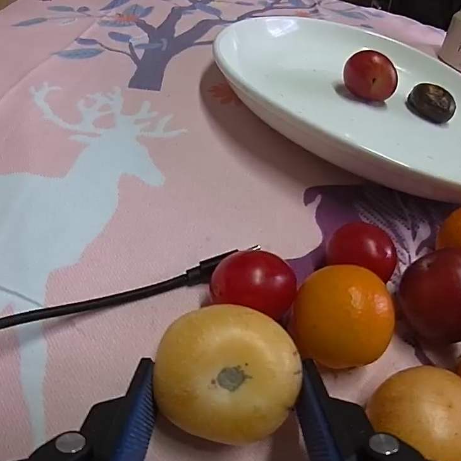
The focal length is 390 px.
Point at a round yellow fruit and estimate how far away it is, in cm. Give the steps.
Position in the image: (226, 362)
Edge pixels: (156, 351), (297, 395)
Size in pixels = √((297 − 156)² + (395 − 351)²) = 148 px
Real size ≈ 4.2 cm
Depth = focal length × real size / size in pixels = 390 × 4.2 / 148 = 11.1 cm
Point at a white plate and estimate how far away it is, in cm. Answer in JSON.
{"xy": [282, 65], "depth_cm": 27.6}
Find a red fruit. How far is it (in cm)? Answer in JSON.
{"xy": [444, 296], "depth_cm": 13.0}
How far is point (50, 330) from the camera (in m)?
0.130
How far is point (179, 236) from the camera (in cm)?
16.7
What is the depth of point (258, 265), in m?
0.130
